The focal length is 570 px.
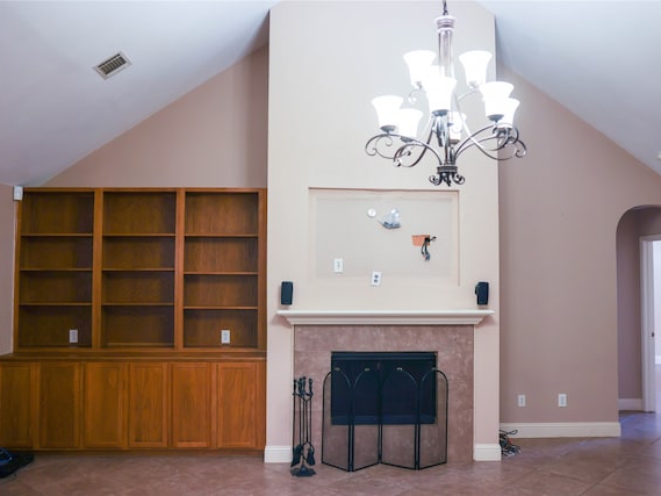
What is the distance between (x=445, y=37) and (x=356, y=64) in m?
2.00

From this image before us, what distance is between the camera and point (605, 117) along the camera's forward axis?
16.8 feet

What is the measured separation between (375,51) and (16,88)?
2.71m

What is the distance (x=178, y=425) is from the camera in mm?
4737

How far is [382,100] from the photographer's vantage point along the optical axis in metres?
2.77

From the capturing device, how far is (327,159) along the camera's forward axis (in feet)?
15.4

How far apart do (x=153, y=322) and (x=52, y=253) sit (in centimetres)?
113

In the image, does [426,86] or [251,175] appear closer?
[426,86]

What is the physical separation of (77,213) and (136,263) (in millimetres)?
718

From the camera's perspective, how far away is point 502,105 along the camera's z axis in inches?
101

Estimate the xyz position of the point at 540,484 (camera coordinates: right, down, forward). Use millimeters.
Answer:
(1516, 1709, 4073)

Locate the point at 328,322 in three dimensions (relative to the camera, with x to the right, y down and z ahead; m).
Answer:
(-0.02, 0.60, 4.61)

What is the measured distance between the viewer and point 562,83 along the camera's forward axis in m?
5.05

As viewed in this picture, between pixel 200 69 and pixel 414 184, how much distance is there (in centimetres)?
214

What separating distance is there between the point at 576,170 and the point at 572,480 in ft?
9.31

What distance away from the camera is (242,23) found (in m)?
4.71

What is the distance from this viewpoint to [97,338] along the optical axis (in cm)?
503

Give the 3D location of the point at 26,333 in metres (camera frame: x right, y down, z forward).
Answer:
(-2.79, 0.79, 5.24)

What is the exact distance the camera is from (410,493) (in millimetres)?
3920

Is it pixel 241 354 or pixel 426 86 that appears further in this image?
pixel 241 354

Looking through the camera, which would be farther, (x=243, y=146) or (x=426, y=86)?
(x=243, y=146)
